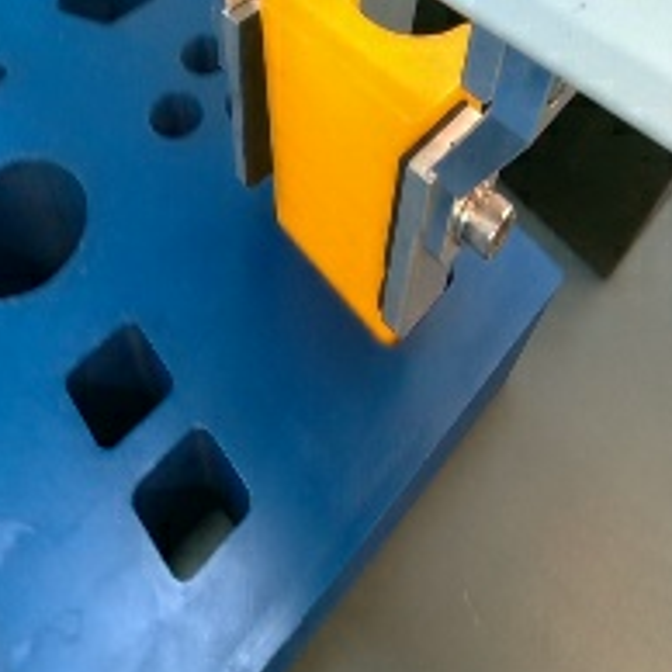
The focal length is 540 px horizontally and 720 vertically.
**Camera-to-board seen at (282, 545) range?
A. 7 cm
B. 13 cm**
B

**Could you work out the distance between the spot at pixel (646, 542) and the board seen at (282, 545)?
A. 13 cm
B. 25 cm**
A

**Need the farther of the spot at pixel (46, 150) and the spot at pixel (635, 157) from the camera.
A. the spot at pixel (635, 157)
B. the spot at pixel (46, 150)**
A

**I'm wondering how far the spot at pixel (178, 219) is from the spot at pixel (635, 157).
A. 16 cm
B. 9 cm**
A

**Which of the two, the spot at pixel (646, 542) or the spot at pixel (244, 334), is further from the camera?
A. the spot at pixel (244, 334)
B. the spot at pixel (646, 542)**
B

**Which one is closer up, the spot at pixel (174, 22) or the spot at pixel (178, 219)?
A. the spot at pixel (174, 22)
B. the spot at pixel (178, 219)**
B

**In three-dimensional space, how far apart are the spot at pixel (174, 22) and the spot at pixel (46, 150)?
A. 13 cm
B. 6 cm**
B

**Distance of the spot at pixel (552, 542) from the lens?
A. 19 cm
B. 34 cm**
A

